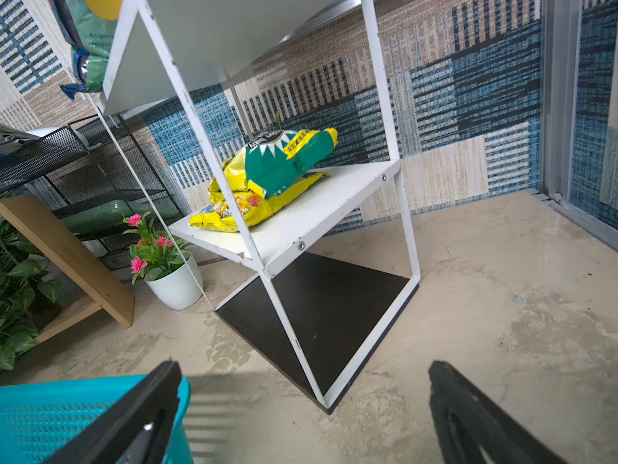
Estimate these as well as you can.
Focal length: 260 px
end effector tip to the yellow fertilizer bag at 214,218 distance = 0.222 meters.
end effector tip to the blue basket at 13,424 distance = 0.440 meters.
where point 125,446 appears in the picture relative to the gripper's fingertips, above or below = Below.
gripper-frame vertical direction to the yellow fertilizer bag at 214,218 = Down.
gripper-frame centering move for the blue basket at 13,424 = Left by 0.348 meters, down by 0.243 meters.
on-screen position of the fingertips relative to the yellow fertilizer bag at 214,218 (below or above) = Below.
